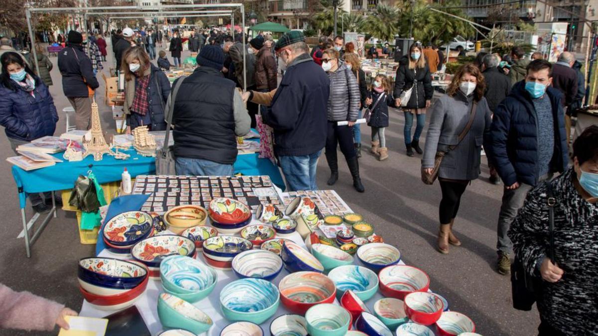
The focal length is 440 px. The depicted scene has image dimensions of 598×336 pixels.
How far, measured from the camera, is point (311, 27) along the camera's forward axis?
47.6 m

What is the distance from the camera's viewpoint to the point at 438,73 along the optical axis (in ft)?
42.1

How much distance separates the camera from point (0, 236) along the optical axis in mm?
4418

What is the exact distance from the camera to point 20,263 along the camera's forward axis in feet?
12.8

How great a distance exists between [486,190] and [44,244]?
5250 mm

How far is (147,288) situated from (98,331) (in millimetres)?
368

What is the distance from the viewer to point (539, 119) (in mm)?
3350

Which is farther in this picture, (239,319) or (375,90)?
(375,90)

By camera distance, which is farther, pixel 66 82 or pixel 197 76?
pixel 66 82

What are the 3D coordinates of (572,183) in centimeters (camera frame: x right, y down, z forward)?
(117, 7, 186)

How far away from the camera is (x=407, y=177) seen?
628 cm

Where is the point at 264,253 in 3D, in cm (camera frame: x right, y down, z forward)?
(-17, 42, 215)

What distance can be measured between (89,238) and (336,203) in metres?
2.54

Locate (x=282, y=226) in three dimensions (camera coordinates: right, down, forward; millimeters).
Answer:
(-96, 335, 2498)

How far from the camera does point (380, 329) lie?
1664 mm

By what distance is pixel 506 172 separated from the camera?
3.46 m

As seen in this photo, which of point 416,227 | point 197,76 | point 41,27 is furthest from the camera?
point 41,27

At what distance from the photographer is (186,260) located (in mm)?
2053

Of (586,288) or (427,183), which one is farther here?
(427,183)

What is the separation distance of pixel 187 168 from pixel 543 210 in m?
2.53

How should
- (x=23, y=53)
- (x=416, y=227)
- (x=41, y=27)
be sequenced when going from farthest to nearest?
(x=41, y=27) > (x=23, y=53) > (x=416, y=227)

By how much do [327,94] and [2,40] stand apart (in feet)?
26.8

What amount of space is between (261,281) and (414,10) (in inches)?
827
